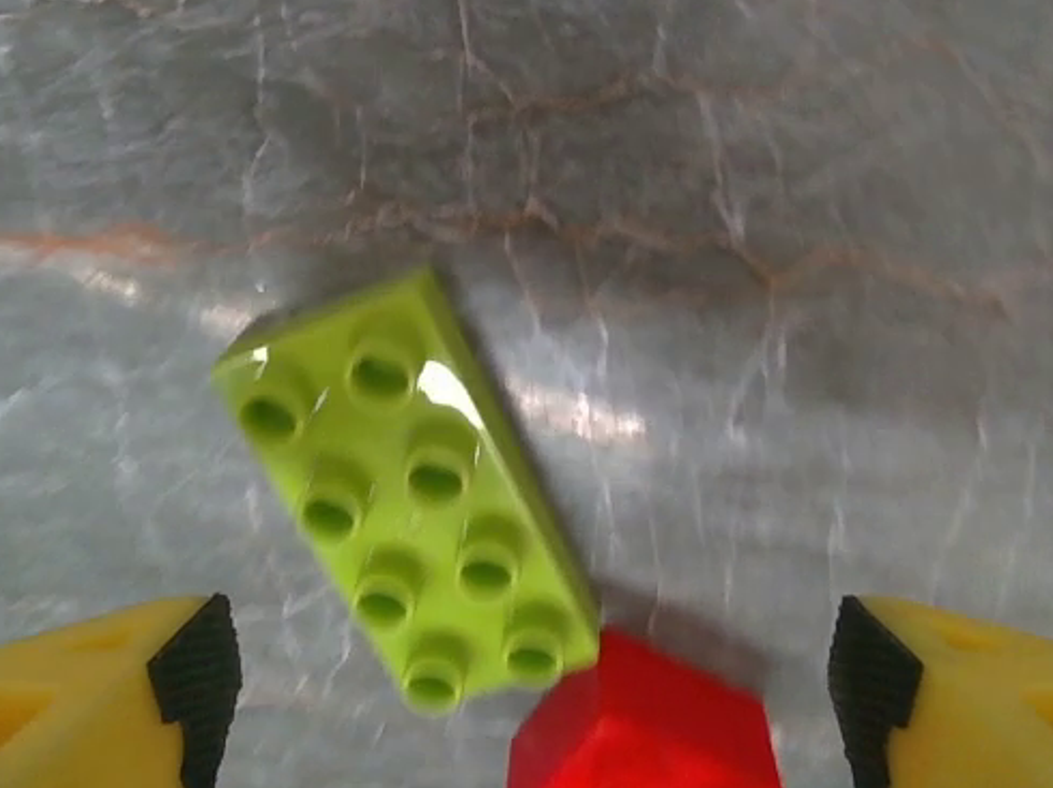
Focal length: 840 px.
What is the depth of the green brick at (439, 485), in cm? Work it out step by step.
True size ≈ 3.1 cm
Edge pixels: (316, 550), (518, 444)
Size in the image = √((518 - 316)² + (550 - 444)²) = 228 px
Distance = focal length × true size / size in the image = 840 × 3.1 / 228 = 11.4 cm
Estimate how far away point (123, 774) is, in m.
0.070
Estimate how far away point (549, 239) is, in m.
0.110
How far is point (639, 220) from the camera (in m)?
0.108
